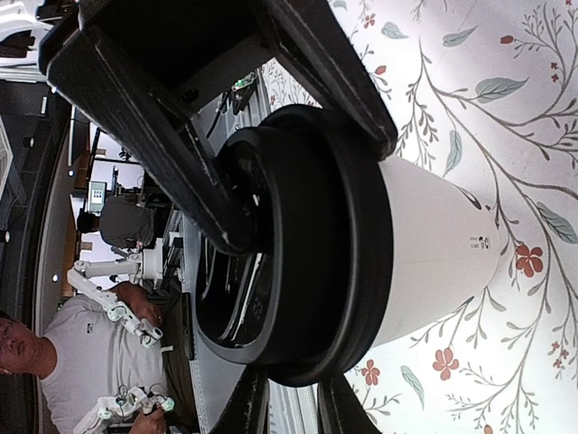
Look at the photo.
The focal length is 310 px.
The range from the camera to pixel <198, 151> is 0.099m.
Looking through the camera, pixel <416, 51> is about 0.175m away.
The distance of pixel <198, 151> from pixel <188, 409> is about 0.965m.
